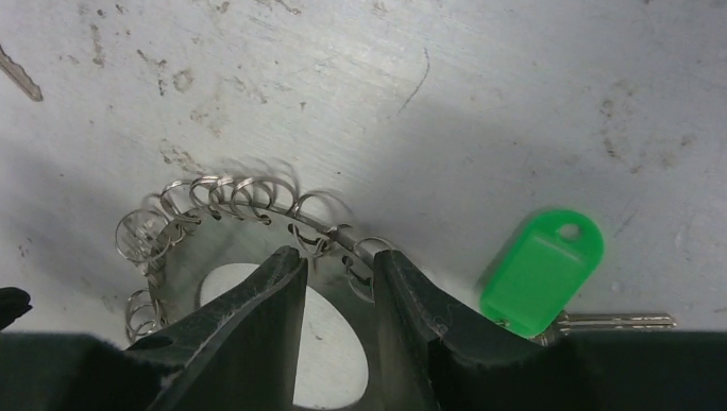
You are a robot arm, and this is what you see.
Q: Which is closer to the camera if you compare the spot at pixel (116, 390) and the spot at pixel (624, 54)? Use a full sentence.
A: Looking at the spot at pixel (116, 390) and the spot at pixel (624, 54), what sits nearer the lens is the spot at pixel (116, 390).
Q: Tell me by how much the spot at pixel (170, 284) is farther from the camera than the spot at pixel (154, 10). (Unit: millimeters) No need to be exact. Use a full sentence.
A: With the spot at pixel (154, 10) set to zero depth, the spot at pixel (170, 284) sits at 70 mm.
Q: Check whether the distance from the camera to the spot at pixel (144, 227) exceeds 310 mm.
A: No
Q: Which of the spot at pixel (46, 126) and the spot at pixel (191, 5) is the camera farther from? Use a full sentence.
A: Of the spot at pixel (46, 126) and the spot at pixel (191, 5), the more distant from the viewpoint is the spot at pixel (46, 126).
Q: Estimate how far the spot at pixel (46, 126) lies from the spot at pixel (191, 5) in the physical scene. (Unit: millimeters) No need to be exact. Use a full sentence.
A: The direct distance between the spot at pixel (191, 5) and the spot at pixel (46, 126) works out to 105 mm.
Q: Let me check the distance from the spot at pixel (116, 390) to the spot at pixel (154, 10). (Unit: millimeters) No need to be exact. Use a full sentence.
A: Measured point to point, the spot at pixel (116, 390) and the spot at pixel (154, 10) are 145 mm apart.
